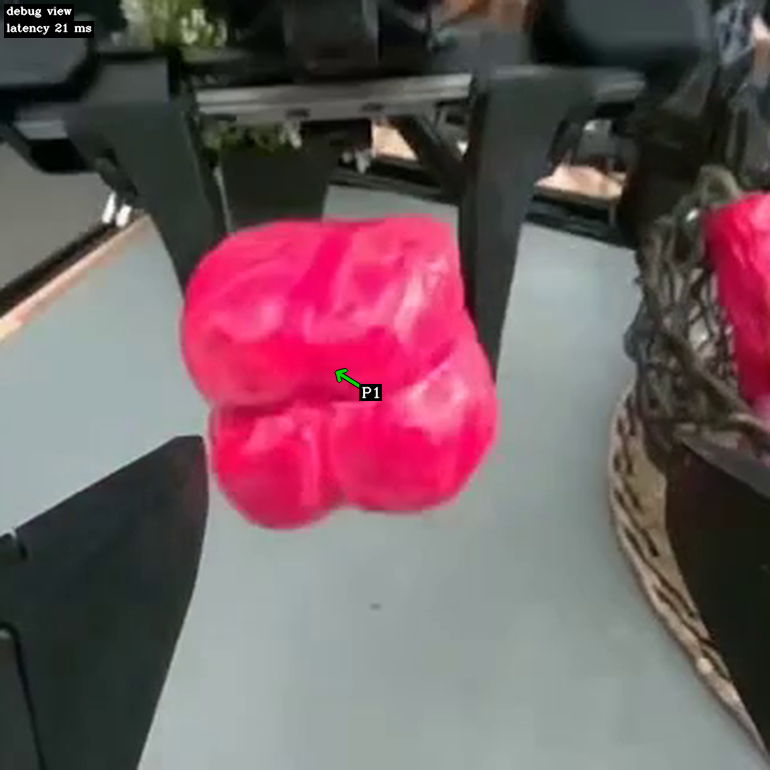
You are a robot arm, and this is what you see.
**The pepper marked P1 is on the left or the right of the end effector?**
left

